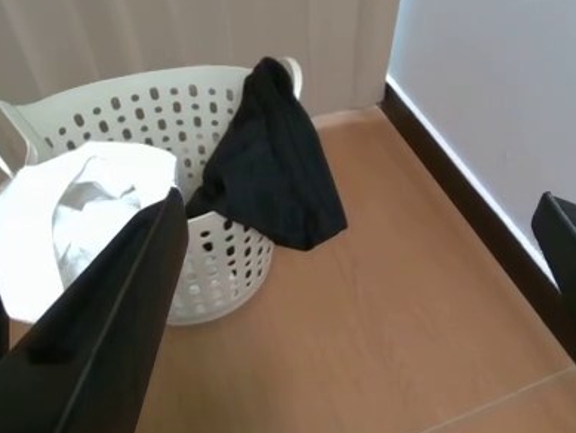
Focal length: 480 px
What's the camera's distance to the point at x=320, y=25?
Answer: ~1082 mm.
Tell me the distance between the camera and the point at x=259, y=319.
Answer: ~913 mm.
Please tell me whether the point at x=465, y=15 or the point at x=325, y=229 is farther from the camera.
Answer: The point at x=465, y=15.
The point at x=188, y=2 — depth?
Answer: ~962 mm.
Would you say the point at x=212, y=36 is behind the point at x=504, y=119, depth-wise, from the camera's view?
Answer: Yes.
